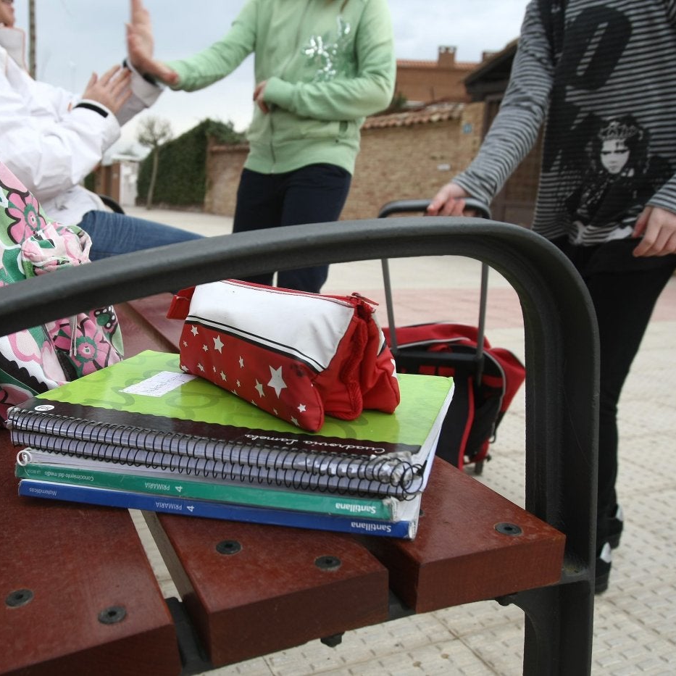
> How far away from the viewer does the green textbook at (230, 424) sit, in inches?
27 inches
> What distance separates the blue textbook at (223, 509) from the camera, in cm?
65 centimeters
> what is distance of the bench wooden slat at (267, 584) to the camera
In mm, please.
580 millimeters
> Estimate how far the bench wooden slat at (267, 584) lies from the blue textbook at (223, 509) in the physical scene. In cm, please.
9 centimeters
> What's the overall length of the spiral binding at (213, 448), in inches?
11 inches
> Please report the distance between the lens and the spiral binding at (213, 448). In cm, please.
64 centimeters
